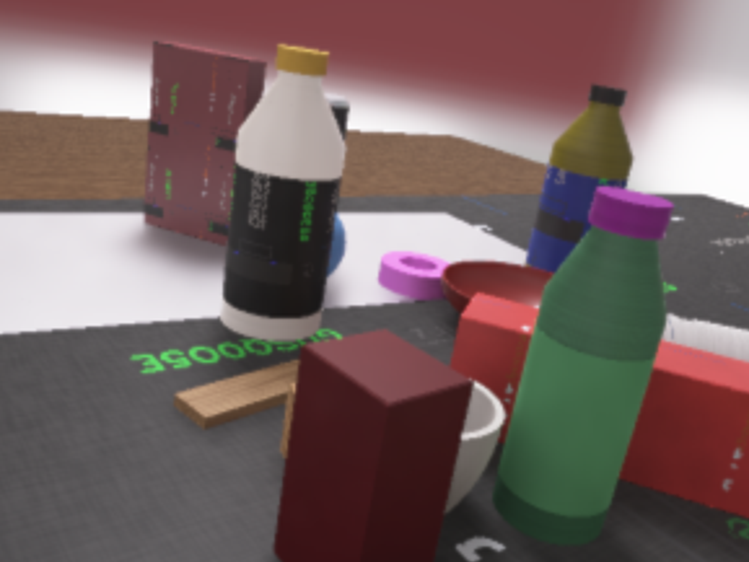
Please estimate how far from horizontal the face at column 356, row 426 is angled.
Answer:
about 90 degrees
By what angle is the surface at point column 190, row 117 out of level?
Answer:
about 90 degrees
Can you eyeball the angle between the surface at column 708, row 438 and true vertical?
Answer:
about 0 degrees
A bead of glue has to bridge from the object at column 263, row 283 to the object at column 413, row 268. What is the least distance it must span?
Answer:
about 9 centimeters
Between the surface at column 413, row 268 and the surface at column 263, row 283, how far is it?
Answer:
about 20 centimeters
